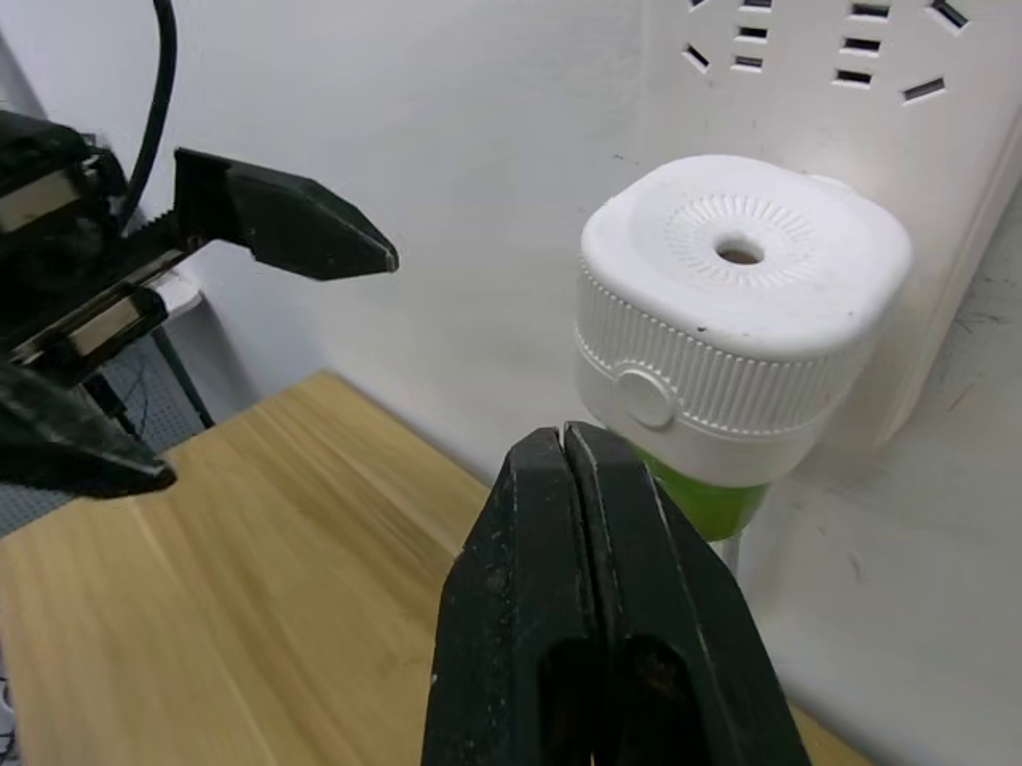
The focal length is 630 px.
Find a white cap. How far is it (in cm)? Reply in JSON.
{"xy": [743, 278], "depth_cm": 11.3}
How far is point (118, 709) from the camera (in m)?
0.338
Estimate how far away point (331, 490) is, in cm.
45.0
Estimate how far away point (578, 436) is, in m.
0.092
